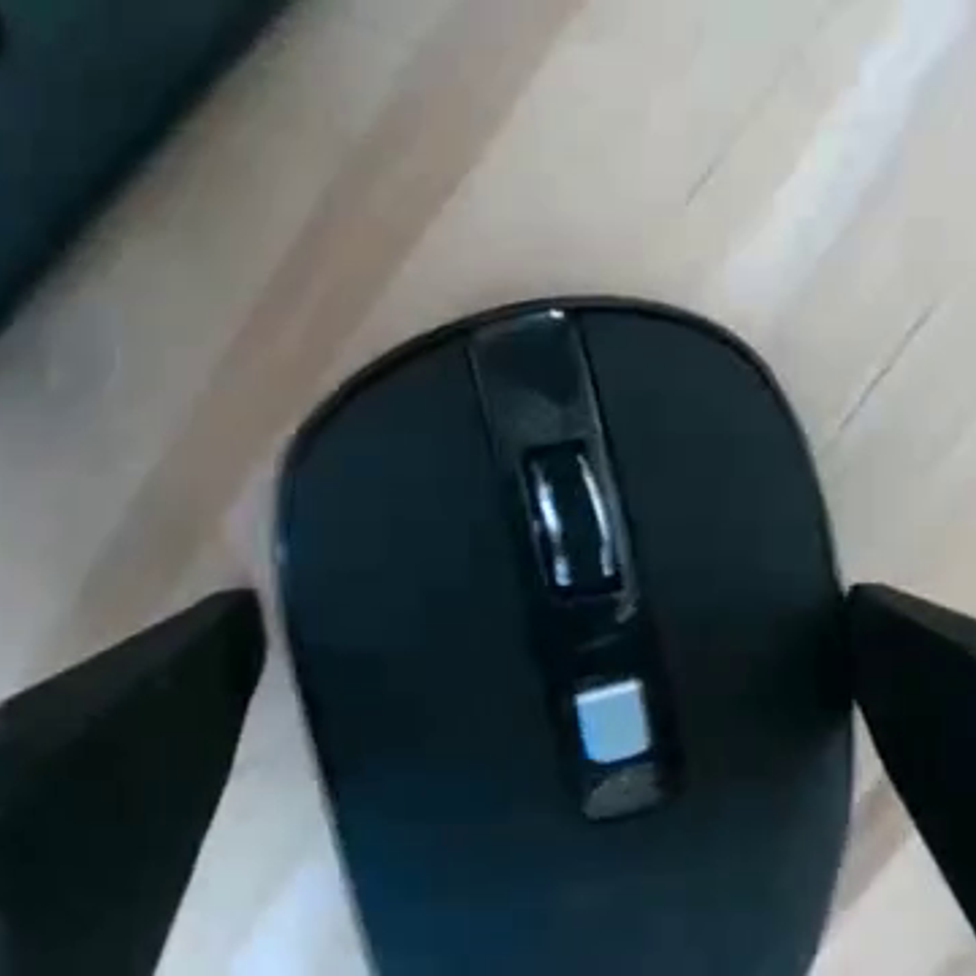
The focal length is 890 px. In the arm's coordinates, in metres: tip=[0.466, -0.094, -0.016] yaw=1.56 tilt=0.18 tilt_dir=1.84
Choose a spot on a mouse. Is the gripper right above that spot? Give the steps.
Mouse: pixel (557, 611)
Where the gripper would land: (546, 639)
Offset right in the image ≈ -0.004 m
Offset up in the image ≈ 0.012 m
Image right, in the arm's axes = (cos(yaw), sin(yaw)) = (cos(1.56), sin(1.56)) = (0.011, 1.000)
Image up, in the arm's axes = (-sin(yaw), cos(yaw)) = (-1.000, 0.011)
Move = offset right * image right + offset up * image up = -0.004 * (0.011, 1.000) + 0.012 * (-1.000, 0.011) = (-0.012, -0.004) m
Goal = tip + move = (0.466, -0.094) + (-0.012, -0.004) = (0.454, -0.098) m
Distance to move = sqrt((-0.012)^2 + (-0.004)^2) = 0.013 m
Lined up (within 0.02 m)? 0.013 < 0.02, so yes
